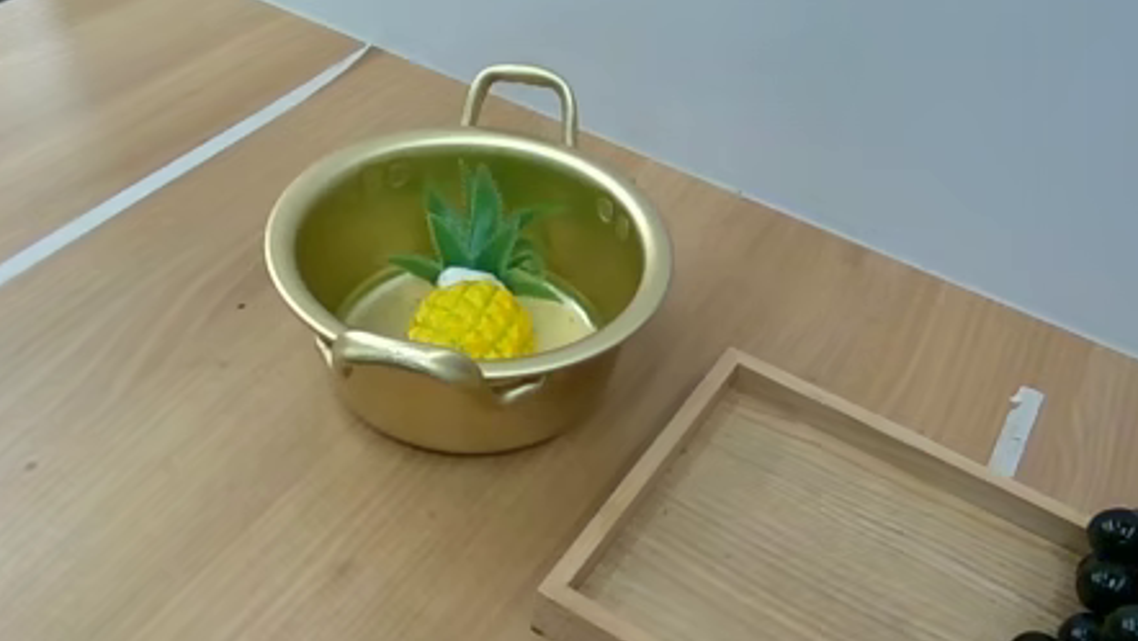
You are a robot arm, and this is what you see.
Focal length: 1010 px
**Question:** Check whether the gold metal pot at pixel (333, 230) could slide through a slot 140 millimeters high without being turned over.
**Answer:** Yep.

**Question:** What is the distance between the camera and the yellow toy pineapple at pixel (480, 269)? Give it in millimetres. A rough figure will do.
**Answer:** 444

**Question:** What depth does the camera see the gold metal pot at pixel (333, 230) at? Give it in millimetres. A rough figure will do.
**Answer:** 443

